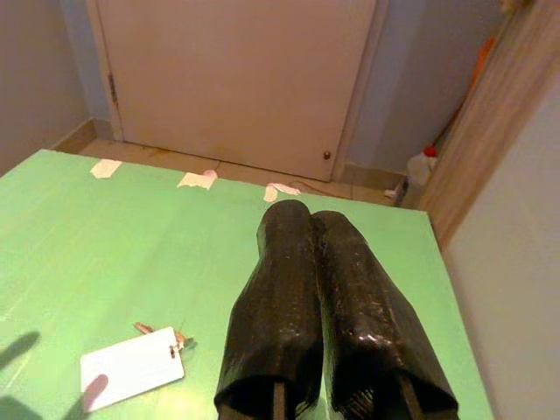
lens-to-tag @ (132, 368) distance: 30 cm
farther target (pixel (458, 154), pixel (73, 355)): Pixel (458, 154)
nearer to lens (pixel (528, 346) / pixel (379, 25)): Pixel (528, 346)
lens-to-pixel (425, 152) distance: 111 cm
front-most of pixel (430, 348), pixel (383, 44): Pixel (430, 348)
